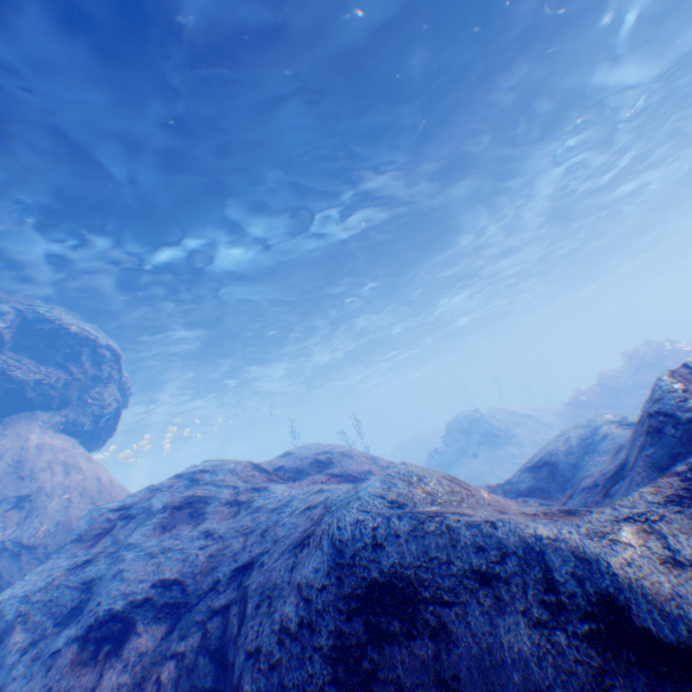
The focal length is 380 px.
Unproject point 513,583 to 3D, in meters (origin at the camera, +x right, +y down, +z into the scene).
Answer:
(1.19, 1.69, 2.78)

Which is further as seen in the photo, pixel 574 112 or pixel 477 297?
pixel 477 297

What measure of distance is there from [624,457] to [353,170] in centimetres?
1048

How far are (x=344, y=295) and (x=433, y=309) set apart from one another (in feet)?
37.6

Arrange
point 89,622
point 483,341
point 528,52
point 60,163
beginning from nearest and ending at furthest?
point 89,622
point 60,163
point 528,52
point 483,341

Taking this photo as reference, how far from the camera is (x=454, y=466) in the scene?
21.4m

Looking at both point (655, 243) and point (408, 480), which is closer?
point (408, 480)

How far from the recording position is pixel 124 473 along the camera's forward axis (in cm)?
4912

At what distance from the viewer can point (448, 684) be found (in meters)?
2.64

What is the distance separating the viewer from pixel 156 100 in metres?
7.82

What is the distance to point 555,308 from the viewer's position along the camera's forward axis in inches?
1989

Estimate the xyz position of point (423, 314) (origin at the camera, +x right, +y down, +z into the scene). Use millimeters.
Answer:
(6168, -2547, 30418)

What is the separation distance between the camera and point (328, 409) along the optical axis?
6248 cm

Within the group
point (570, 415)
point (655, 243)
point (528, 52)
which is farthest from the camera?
point (655, 243)

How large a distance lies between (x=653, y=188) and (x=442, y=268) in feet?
44.4

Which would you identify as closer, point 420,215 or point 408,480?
point 408,480

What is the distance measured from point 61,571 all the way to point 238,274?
37.3 ft

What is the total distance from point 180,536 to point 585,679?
5.10m

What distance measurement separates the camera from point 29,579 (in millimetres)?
5836

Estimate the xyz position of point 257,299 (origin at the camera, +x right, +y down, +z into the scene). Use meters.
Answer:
(-4.18, -2.22, 17.73)

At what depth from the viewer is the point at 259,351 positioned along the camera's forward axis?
2453 cm

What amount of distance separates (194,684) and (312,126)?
11.0 m

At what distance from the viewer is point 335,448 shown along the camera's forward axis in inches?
358
